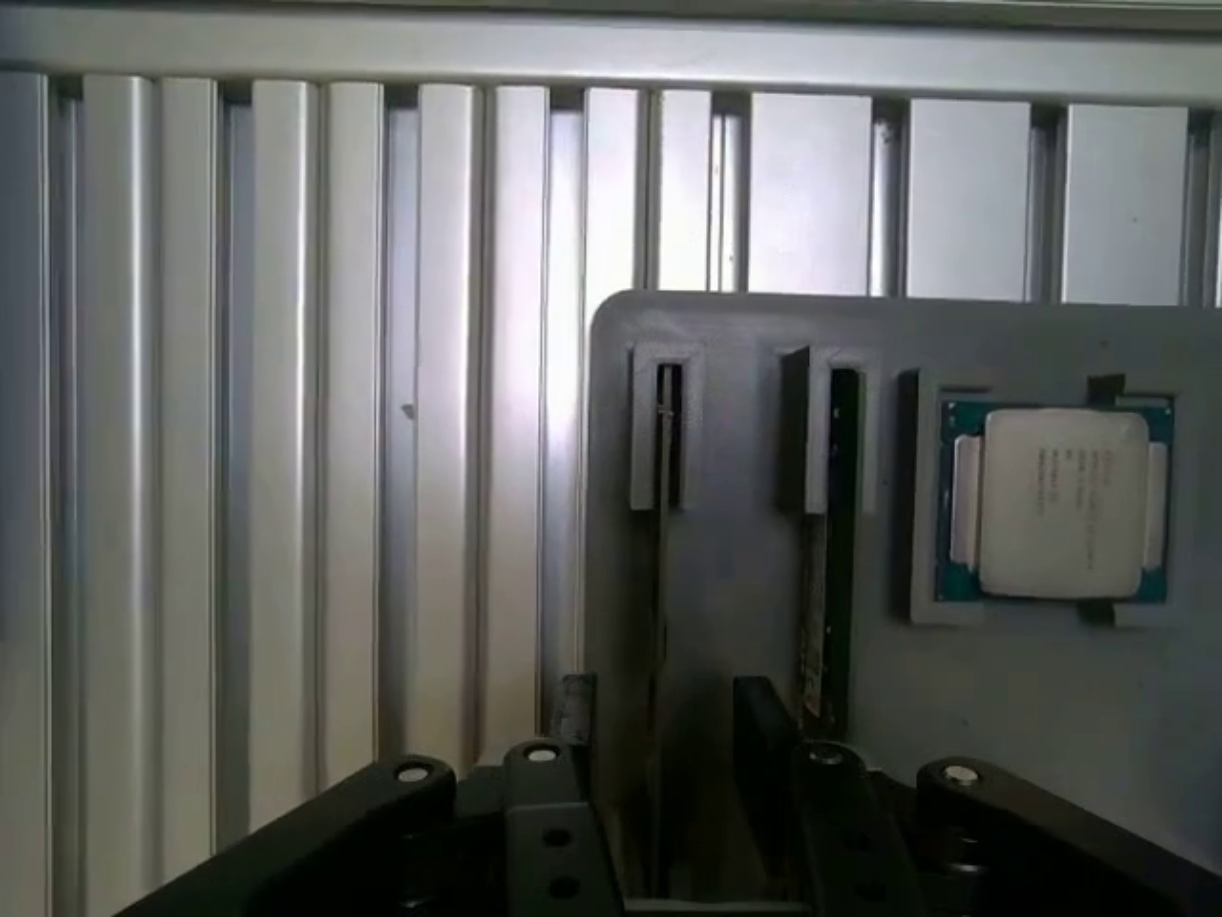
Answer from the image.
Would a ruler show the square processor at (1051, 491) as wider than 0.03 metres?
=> Yes.
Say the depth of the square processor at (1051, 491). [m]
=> 0.166 metres.
